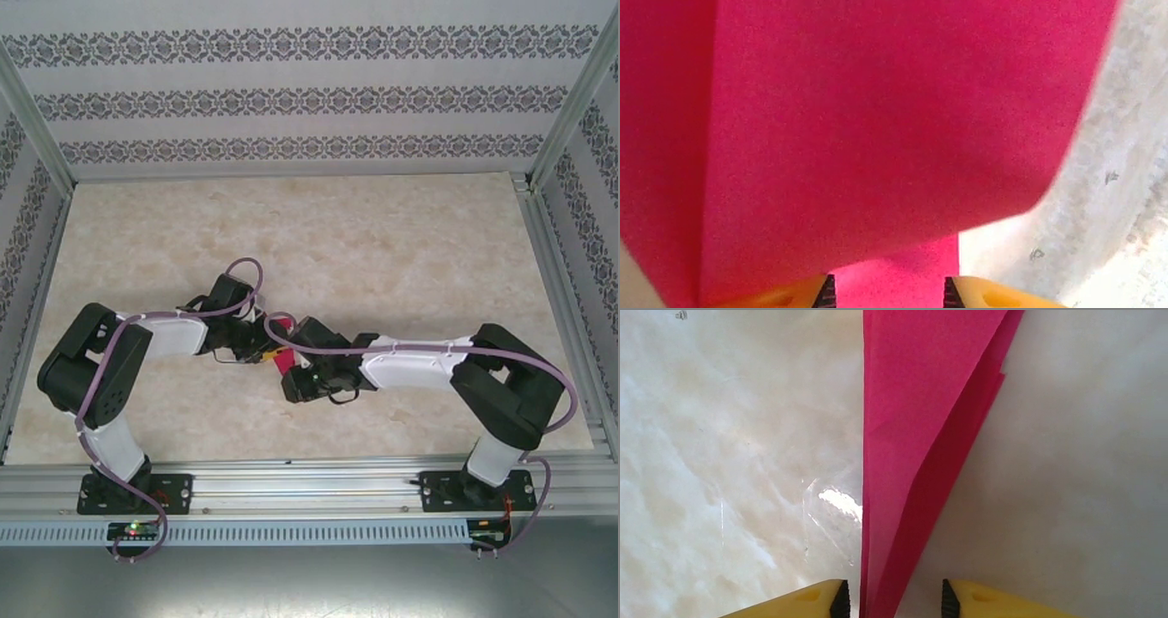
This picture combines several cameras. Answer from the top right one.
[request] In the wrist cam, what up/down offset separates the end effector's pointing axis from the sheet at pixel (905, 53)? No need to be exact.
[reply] up: 0.04 m
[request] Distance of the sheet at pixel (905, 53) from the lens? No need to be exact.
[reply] 0.08 m
